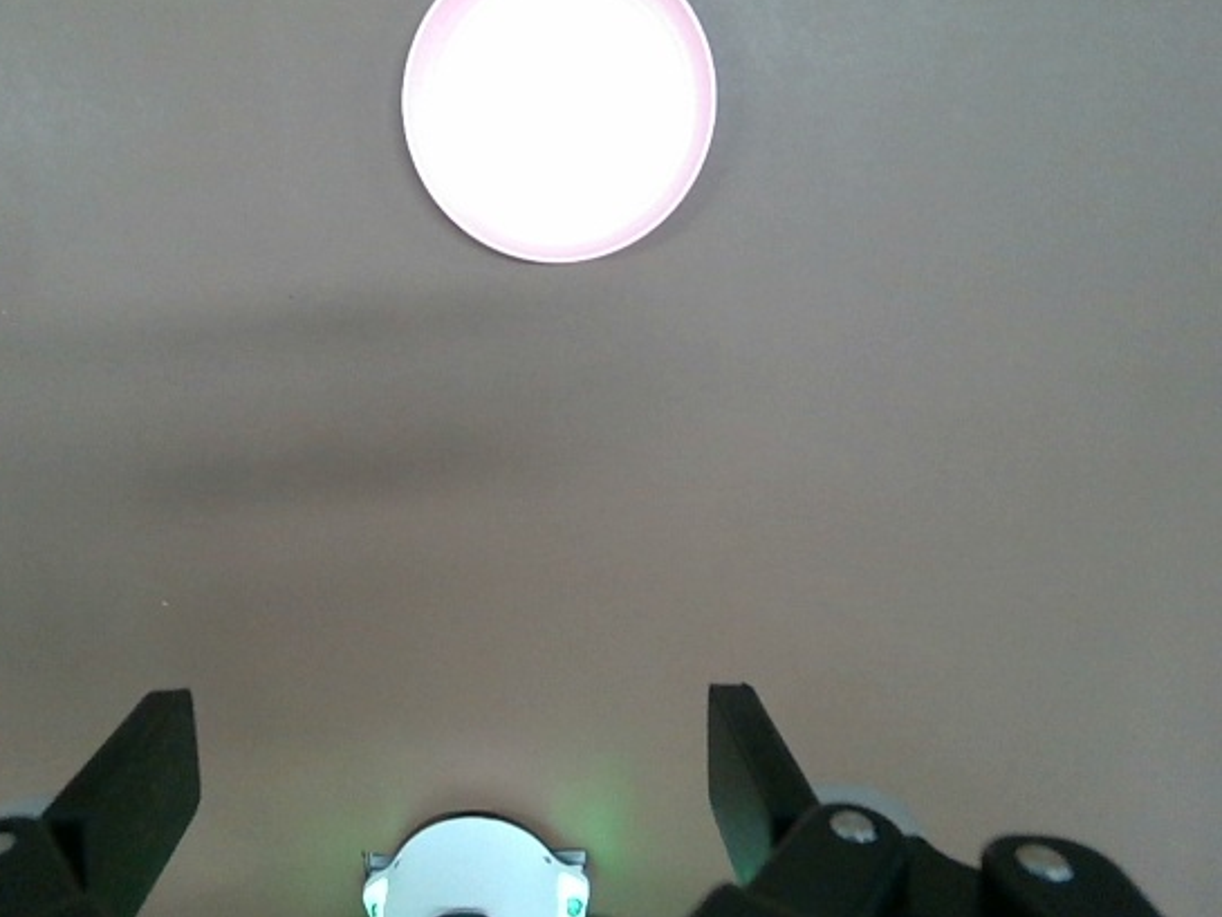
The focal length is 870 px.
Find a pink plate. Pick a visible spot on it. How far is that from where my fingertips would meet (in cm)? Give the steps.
Where the fingertips would meet: pixel (452, 700), depth ≈ 16.4 cm
Pink plate: pixel (557, 102), depth ≈ 55.3 cm
Ahead = object depth - fingertip depth = 55.3 - 16.4 = 38.9 cm
Right of the fingertips ≈ 4.1 cm
Down from the fingertips ≈ -24.0 cm
Total distance = √(ahead² + right² + down²) = √(38.9² + 4.1² + (-24.0)²) = 45.9 cm
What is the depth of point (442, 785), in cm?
70.0
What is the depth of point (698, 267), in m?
0.59
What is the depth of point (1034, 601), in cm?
63.8
